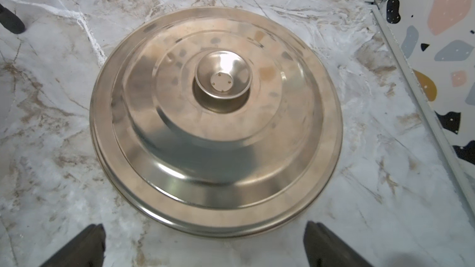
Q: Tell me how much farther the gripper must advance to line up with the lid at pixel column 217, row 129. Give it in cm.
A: 11.0 centimeters more.
